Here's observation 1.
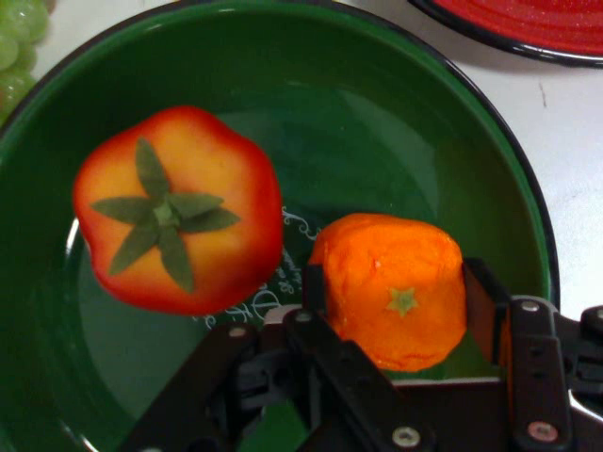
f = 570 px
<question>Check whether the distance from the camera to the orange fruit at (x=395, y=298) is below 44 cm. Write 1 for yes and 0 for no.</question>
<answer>1</answer>
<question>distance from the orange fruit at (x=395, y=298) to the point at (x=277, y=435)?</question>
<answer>Roughly 9.1 cm</answer>
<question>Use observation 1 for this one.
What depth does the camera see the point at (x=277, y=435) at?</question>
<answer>Roughly 23.6 cm</answer>
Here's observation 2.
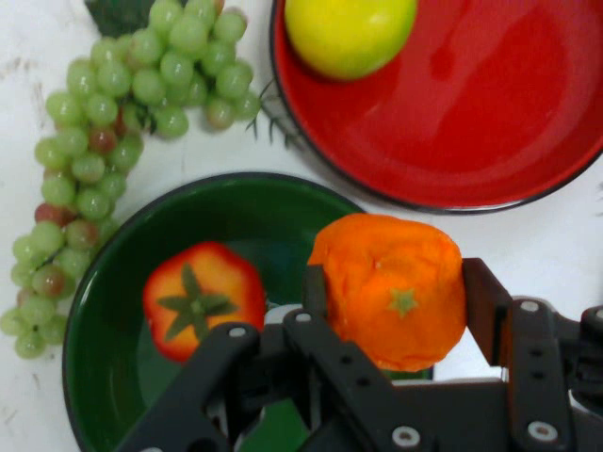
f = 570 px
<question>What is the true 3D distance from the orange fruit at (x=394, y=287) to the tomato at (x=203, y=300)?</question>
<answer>Roughly 16.3 cm</answer>
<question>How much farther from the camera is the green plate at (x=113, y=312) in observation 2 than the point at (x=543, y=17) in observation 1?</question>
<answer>13.7 cm</answer>
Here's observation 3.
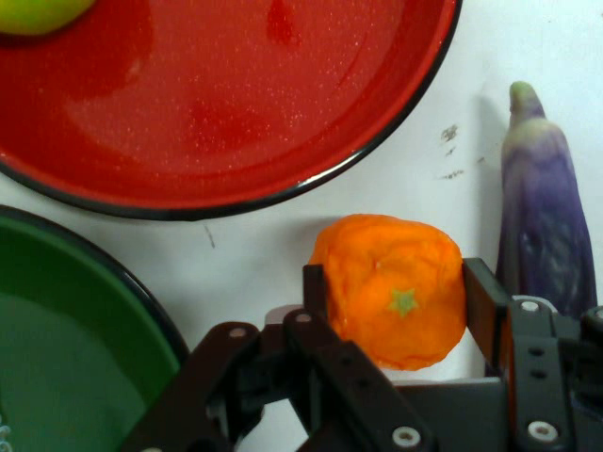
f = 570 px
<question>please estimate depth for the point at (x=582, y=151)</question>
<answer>Roughly 26.6 cm</answer>
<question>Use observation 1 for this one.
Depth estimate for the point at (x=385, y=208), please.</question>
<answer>Roughly 23.8 cm</answer>
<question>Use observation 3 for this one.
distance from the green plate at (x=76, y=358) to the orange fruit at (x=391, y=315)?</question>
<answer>Roughly 13.5 cm</answer>
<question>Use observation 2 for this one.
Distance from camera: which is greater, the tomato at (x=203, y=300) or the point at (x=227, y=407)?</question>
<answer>The tomato at (x=203, y=300)</answer>
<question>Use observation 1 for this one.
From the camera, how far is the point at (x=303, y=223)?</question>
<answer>Roughly 24.0 cm</answer>
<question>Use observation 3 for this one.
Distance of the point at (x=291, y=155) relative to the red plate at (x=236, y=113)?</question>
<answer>Roughly 3.4 cm</answer>
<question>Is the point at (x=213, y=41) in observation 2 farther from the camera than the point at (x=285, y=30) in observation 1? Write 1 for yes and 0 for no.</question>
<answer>1</answer>
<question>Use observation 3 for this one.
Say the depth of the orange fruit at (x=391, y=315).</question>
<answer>Roughly 18.1 cm</answer>
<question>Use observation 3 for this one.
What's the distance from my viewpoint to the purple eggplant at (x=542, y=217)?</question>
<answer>Roughly 22.8 cm</answer>
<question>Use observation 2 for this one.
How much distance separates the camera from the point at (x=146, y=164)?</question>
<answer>Roughly 39.5 cm</answer>
